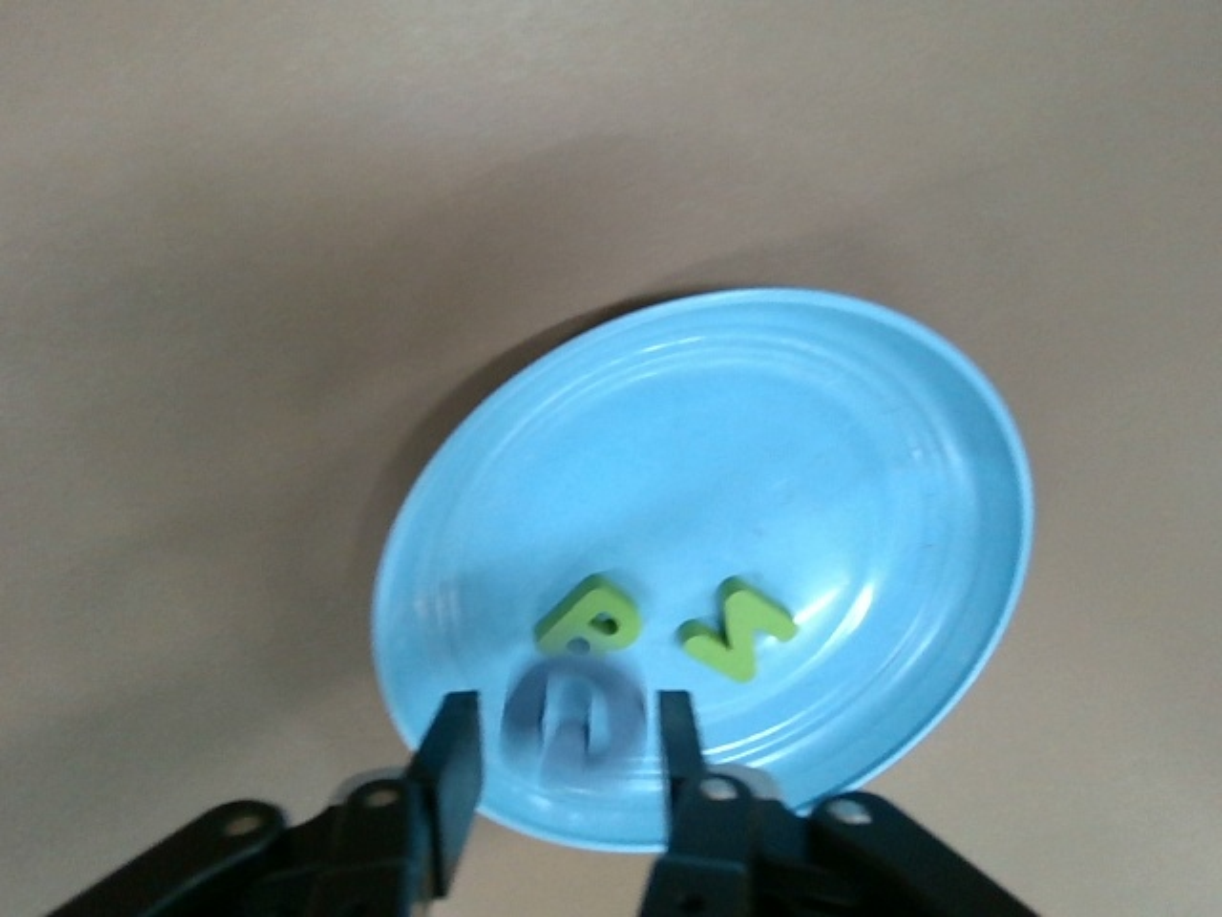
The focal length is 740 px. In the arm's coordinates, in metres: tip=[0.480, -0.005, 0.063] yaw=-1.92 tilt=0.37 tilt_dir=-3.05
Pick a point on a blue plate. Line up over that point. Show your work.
Blue plate: pixel (764, 438)
Where the gripper would land: (541, 570)
Offset right in the image ≈ 0.067 m
Offset up in the image ≈ 0.036 m
Image right, in the arm's axes = (cos(yaw), sin(yaw)) = (cos(-1.92), sin(-1.92)) = (-0.342, -0.940)
Image up, in the arm's axes = (-sin(yaw), cos(yaw)) = (0.940, -0.342)
Move = offset right × image right + offset up × image up = 0.067 × (-0.342, -0.940) + 0.036 × (0.940, -0.342) = (0.011, -0.075) m
New position = tip + move = (0.480, -0.005) + (0.011, -0.075) = (0.491, -0.080) m
Length of the move = √(0.011² + (-0.075)²) = 0.076 m
Lined up to begin with (within 0.02 m)? 0.076 ≥ 0.02, so no
